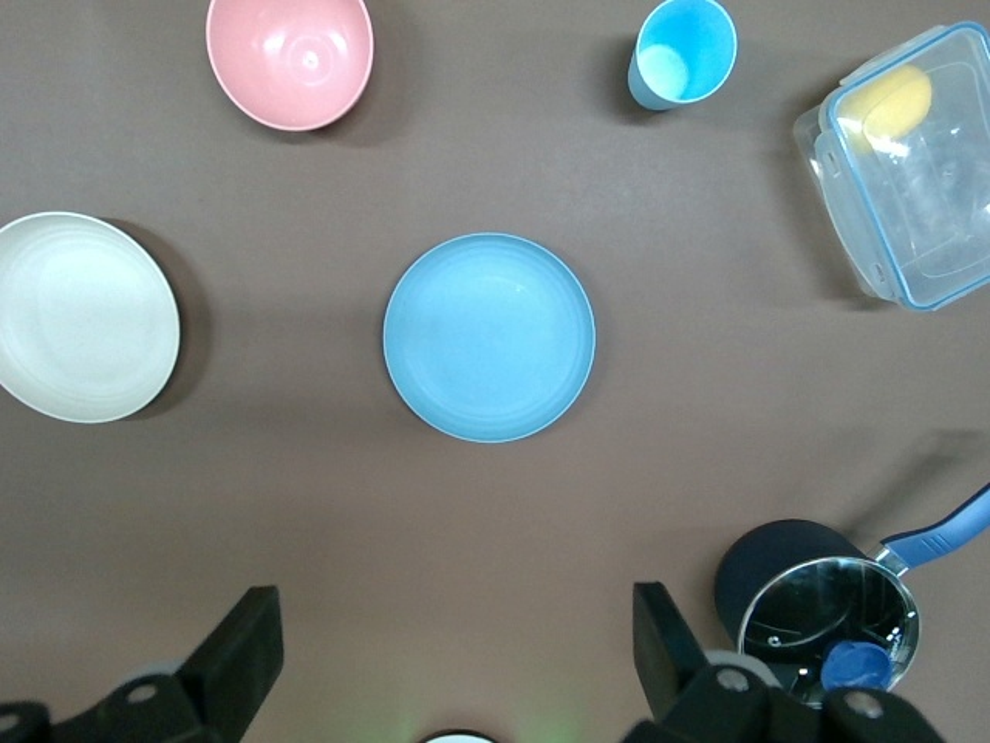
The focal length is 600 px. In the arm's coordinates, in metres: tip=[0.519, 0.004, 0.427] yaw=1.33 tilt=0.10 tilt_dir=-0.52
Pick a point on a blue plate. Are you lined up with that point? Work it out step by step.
Blue plate: at (489, 321)
Where the gripper would land: (495, 343)
Error right in the picture ≈ -0.005 m
Error up in the picture ≈ 0.021 m
Picture right, in the arm's axes = (cos(yaw), sin(yaw)) = (cos(1.33), sin(1.33)) = (0.238, 0.971)
Picture up, in the arm's axes = (-sin(yaw), cos(yaw)) = (-0.971, 0.238)
Move = error right × picture right + error up × picture up = -0.005 × (0.238, 0.971) + 0.021 × (-0.971, 0.238) = (-0.022, 0.000) m
Target = tip + move = (0.519, 0.004) + (-0.022, 0.000) = (0.497, 0.004) m
Distance to move = √((-0.022)² + 0.000²) = 0.022 m
Lined up (within 0.02 m)? 0.022 ≥ 0.02, so no
